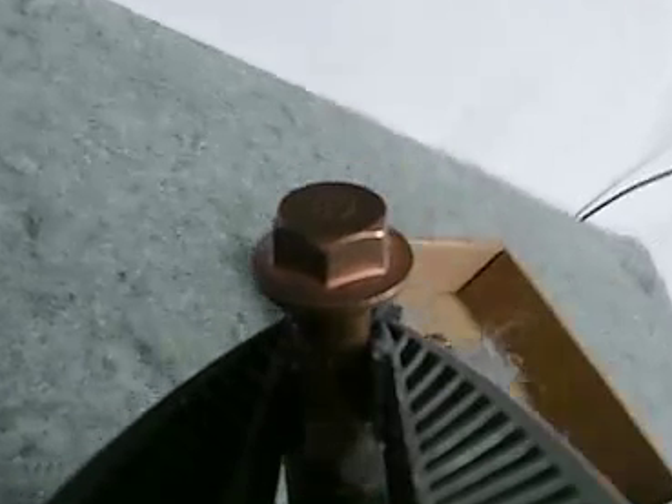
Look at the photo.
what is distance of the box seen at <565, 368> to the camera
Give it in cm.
43.7 cm
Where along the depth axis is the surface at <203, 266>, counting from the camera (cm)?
34.6 cm
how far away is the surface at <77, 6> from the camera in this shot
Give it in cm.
42.9 cm
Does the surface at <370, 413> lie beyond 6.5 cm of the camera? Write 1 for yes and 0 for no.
1
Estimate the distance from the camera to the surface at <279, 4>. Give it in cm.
47.6 cm
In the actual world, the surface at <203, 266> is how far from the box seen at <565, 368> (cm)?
20.8 cm
